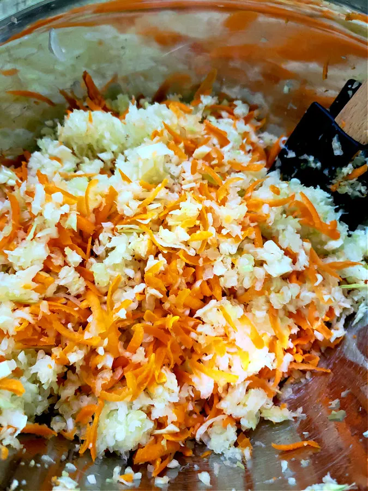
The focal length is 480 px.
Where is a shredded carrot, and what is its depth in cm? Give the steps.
Pixel: (296, 445)
Endpoints: (273, 447), (317, 443)
Size in pixels = sqrt((317 - 273)^2 + (447 - 443)^2) = 44 px
Actual size ≈ 2.7 cm
Distance from the camera = focal length * actual size / size in pixels = 480 * 2.7 / 44 = 29.5 cm
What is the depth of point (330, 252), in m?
0.336
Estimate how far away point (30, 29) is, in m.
0.327
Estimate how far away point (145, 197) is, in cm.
31.7
